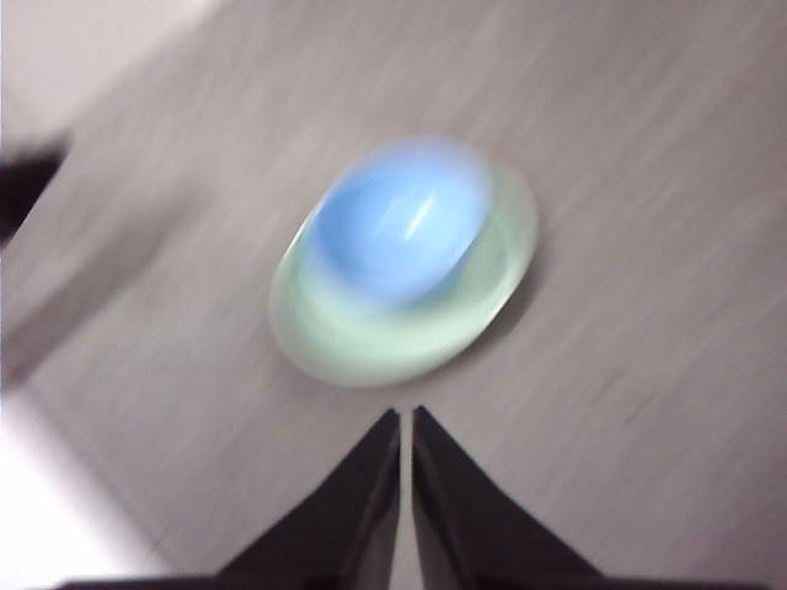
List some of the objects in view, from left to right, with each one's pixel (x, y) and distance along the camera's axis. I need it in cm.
1. light green plate: [330, 333], 44.2 cm
2. blue bowl: [400, 224], 47.2 cm

